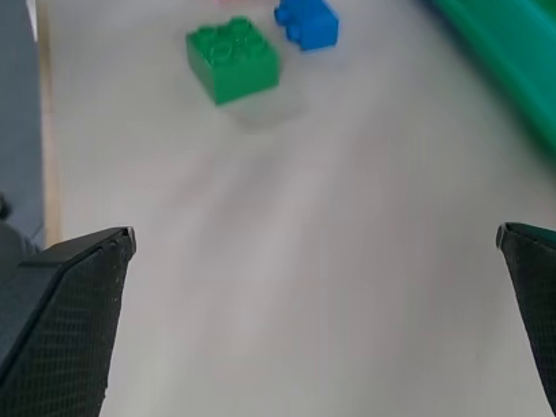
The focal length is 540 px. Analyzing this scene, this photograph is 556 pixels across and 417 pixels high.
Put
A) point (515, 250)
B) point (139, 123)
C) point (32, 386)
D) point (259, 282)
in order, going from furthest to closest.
1. point (139, 123)
2. point (259, 282)
3. point (515, 250)
4. point (32, 386)

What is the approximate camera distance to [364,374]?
16.6cm

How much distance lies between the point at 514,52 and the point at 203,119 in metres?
0.133

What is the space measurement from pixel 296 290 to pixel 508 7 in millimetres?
146

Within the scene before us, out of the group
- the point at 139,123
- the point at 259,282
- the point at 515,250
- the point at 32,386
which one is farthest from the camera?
the point at 139,123

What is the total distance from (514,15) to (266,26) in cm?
12.3

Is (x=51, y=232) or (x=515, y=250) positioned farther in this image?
(x=51, y=232)

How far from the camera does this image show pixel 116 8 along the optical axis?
29.1 cm

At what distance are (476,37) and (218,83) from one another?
0.113 metres

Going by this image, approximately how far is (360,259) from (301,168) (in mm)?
49

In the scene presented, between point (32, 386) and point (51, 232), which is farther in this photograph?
point (51, 232)

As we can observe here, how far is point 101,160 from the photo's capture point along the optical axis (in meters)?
0.222

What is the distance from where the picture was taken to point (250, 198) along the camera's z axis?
0.211 metres

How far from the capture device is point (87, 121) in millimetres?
237

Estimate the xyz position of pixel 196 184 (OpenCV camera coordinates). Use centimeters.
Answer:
(-3.2, -1.0, 21.5)

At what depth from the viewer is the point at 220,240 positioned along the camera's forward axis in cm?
19.8

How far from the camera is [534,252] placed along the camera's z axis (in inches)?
3.49

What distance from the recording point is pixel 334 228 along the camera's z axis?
0.659ft

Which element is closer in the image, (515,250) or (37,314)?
(37,314)

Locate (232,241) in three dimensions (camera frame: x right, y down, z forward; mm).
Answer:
(-16, 12, 198)

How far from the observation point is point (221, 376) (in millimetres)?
166

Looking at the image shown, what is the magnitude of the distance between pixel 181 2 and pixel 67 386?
0.865 feet

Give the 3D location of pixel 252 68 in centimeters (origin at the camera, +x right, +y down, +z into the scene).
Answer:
(-1.1, -6.2, 23.9)
